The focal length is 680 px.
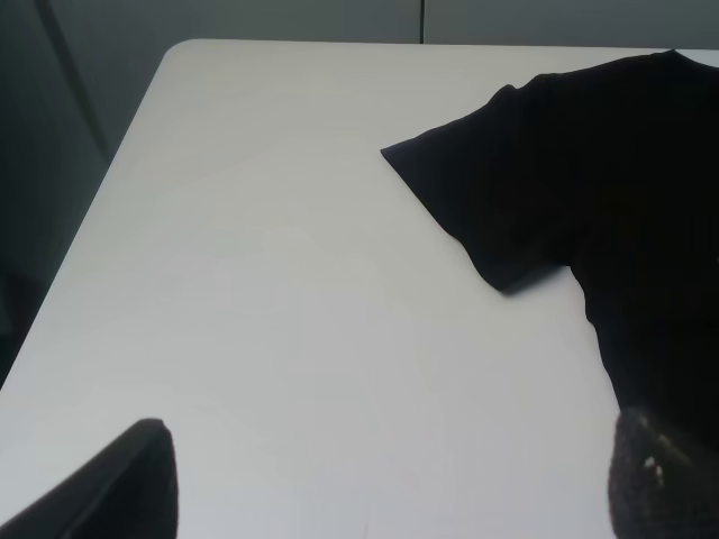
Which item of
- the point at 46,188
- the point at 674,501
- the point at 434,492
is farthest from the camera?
the point at 46,188

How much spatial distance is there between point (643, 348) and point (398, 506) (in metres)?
0.169

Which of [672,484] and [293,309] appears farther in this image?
[293,309]

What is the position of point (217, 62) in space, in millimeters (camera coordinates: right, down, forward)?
(-128, -186, 626)

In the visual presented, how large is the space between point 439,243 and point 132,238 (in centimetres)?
21.5

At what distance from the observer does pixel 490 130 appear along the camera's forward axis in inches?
21.43

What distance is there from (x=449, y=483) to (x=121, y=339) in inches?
8.42

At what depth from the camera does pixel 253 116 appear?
1.888 feet

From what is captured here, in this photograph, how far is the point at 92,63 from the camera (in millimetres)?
787

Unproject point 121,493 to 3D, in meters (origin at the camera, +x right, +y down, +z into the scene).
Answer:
(-0.032, 0.030, 0.092)

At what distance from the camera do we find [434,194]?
50.1cm

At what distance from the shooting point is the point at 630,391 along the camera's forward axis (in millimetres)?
380

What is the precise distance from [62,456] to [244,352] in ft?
0.366

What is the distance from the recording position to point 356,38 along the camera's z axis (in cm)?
75.5

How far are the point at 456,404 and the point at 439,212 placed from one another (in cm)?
15.4

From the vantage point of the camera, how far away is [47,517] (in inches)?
3.21

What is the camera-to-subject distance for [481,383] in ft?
1.305

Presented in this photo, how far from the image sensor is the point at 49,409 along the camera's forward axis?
0.385 m

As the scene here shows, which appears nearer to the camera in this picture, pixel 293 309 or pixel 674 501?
pixel 674 501

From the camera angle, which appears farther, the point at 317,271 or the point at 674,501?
the point at 317,271

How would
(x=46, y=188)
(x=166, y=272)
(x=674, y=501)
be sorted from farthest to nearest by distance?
1. (x=46, y=188)
2. (x=166, y=272)
3. (x=674, y=501)

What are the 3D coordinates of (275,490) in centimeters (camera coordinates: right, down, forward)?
(-4.2, 11.5, 35.1)

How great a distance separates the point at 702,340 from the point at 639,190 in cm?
13.6
